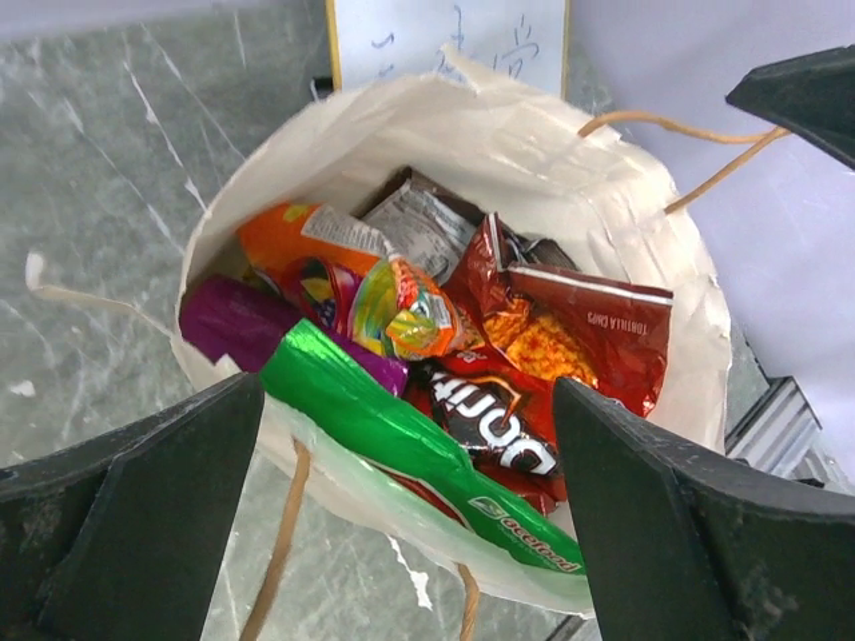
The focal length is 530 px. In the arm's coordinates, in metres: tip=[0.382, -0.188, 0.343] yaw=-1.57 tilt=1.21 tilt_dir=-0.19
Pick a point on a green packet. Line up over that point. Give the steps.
Green packet: at (310, 374)
Going straight down, the gripper lands at: (349, 418)
Gap right in the image ≈ -0.016 m
Gap up in the image ≈ 0.017 m
Image right, in the arm's axes = (cos(yaw), sin(yaw)) = (cos(-1.57), sin(-1.57)) = (0.001, -1.000)
Image up, in the arm's axes = (-sin(yaw), cos(yaw)) = (1.000, 0.001)
Move = gap right × image right + gap up × image up = -0.016 × (0.001, -1.000) + 0.017 × (1.000, 0.001) = (0.017, 0.016) m
Target = tip + move = (0.382, -0.188) + (0.017, 0.016) = (0.399, -0.172) m
Length of the move = √(0.017² + 0.016²) = 0.023 m
Lined up before moving (within 0.02 m)? 0.023 ≥ 0.02, so no
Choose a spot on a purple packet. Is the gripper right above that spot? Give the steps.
Purple packet: at (227, 317)
Going straight down, the gripper lands at: (349, 418)
Gap right in the image ≈ -0.047 m
Gap up in the image ≈ 0.056 m
Image right, in the arm's axes = (cos(yaw), sin(yaw)) = (cos(-1.57), sin(-1.57)) = (0.001, -1.000)
Image up, in the arm's axes = (-sin(yaw), cos(yaw)) = (1.000, 0.001)
Move = gap right × image right + gap up × image up = -0.047 × (0.001, -1.000) + 0.056 × (1.000, 0.001) = (0.056, 0.047) m
Target = tip + move = (0.382, -0.188) + (0.056, 0.047) = (0.438, -0.141) m
Length of the move = √(0.056² + 0.047²) = 0.073 m
Lined up (within 0.02 m)? 0.073 ≥ 0.02, so no
